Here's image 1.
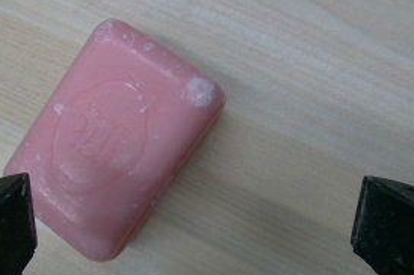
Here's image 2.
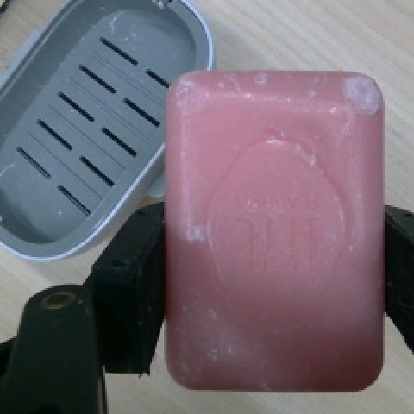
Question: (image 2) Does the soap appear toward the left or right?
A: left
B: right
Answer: B

